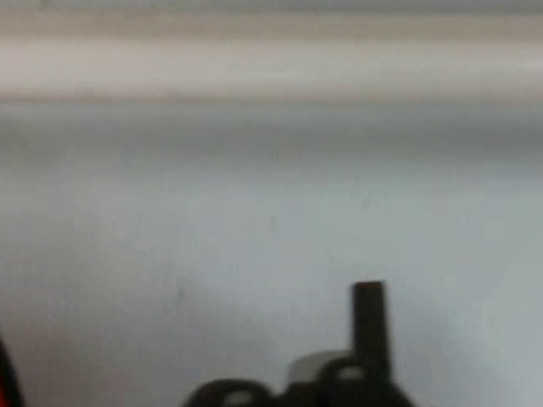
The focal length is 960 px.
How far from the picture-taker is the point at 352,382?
13.8cm

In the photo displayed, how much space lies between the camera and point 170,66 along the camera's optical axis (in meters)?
0.203

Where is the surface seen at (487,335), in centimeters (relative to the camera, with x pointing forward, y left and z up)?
(28.1, -6.4, -3.9)

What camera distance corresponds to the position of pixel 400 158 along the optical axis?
0.301m

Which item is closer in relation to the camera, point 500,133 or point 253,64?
point 253,64

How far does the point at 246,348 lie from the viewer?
0.284m

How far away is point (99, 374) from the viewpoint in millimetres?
285

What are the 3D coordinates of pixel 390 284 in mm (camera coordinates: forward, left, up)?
(288, -36, -25)

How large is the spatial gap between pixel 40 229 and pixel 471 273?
0.430 feet

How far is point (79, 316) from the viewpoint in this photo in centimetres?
29.1

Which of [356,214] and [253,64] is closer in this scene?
[253,64]

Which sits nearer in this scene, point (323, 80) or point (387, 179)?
point (323, 80)

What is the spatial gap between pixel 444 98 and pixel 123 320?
12.9 centimetres

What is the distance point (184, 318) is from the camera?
0.289 meters

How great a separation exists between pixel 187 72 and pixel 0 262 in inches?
4.84

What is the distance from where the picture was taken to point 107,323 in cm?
29.0

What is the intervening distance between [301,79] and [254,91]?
10 millimetres

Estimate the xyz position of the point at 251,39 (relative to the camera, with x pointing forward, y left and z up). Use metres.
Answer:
(0.203, 0.004, 0.034)

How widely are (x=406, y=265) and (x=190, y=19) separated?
4.57 inches

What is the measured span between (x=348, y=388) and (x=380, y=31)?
0.093 metres

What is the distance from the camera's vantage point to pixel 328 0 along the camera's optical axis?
32.7 centimetres
